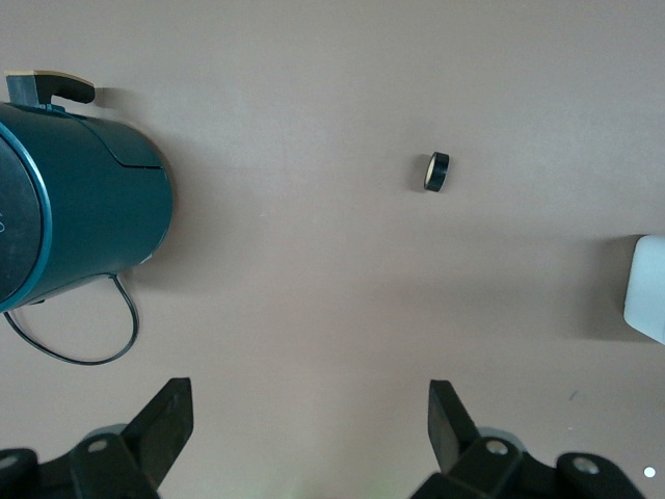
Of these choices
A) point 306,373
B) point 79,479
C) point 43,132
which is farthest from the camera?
point 306,373

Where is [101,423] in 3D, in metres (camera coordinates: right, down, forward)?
(-0.408, 0.295, 0.695)

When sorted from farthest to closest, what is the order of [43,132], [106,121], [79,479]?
[106,121]
[43,132]
[79,479]

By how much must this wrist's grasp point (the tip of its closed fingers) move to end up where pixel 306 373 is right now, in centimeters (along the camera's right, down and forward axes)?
(-3.8, 13.3, 49.2)

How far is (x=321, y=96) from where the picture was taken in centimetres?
57.8

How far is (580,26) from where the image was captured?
1.789 feet

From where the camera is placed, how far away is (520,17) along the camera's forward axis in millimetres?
547

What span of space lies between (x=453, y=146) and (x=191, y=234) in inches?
16.36

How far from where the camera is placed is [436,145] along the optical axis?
0.58 m

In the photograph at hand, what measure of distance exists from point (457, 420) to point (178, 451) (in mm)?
96

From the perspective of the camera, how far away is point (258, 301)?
638 mm

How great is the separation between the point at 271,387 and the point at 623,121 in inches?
26.07

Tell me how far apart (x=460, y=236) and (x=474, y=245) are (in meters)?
0.03

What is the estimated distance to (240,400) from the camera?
671mm

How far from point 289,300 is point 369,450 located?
0.29 metres

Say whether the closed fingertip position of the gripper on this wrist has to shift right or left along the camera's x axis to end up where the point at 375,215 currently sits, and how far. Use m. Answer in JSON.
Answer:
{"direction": "right", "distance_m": 0.070}

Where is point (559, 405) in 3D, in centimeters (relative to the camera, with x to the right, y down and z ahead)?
(36.0, 24.5, 64.3)

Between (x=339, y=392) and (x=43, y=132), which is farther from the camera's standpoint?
(x=339, y=392)

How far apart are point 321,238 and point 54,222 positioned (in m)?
0.34

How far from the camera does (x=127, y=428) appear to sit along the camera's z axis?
0.12 m

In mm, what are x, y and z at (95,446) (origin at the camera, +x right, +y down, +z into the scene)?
(-63, 50, 104)

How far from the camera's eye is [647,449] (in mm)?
648

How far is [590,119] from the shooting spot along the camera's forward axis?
0.56 m

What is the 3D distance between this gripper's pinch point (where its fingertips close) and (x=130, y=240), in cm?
44.5

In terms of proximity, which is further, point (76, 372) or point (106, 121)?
point (76, 372)

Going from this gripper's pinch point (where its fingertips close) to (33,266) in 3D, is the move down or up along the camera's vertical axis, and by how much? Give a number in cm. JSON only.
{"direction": "up", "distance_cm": 5.0}

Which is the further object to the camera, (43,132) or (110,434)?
(43,132)
